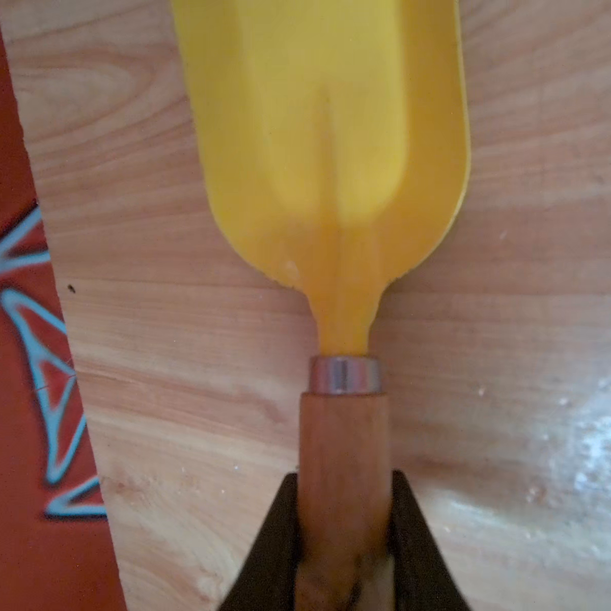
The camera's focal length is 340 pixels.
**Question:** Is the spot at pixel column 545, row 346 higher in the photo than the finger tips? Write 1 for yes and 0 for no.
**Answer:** 1

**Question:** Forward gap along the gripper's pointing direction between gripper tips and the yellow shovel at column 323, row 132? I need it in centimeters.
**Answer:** 3.8

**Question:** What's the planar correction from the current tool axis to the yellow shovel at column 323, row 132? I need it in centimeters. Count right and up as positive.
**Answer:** (-0.5, 8.3)

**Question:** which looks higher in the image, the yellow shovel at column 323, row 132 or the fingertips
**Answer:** the yellow shovel at column 323, row 132

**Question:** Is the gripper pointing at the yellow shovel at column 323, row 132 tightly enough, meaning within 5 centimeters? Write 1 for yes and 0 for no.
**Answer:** 0

